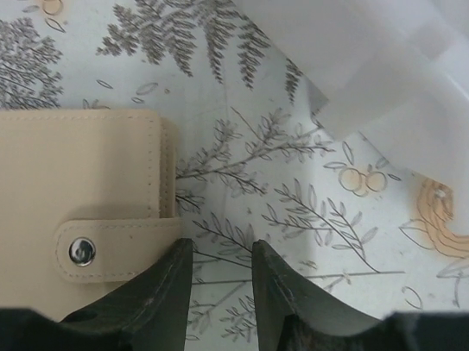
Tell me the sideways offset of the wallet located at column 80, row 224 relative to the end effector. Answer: left 5 cm
